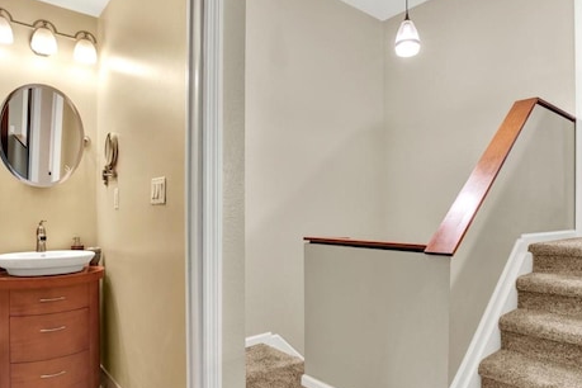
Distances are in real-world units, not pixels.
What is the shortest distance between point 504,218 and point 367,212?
1.77 meters

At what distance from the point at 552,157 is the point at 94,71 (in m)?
3.14

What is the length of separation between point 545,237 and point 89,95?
10.4 feet

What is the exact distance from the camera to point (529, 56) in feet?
9.93

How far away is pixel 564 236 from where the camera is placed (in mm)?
2641

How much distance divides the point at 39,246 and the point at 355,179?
8.22 feet

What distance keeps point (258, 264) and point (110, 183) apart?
3.70 ft

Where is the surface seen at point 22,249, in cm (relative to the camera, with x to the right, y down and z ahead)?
(-167, 35, 257)

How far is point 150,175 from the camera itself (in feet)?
6.09

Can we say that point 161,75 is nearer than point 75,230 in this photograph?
Yes

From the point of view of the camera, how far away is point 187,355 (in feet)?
4.63

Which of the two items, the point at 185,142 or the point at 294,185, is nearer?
the point at 185,142

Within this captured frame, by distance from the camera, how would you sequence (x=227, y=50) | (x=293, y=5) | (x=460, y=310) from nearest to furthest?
(x=227, y=50) → (x=460, y=310) → (x=293, y=5)

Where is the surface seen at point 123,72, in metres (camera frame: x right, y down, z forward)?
(-0.92, -0.67, 2.31)

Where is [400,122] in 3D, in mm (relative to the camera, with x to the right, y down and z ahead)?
(1077, -697, 3895)

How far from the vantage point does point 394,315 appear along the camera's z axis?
5.95 ft

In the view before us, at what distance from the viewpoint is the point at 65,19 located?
2.79m

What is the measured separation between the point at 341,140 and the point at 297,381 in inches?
82.9

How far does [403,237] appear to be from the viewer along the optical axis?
3.76 m

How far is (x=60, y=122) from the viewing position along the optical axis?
2.74 meters

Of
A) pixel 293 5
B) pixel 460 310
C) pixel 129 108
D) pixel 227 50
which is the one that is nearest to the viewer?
pixel 227 50

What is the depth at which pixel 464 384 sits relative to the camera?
1680 mm

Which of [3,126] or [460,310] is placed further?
[3,126]
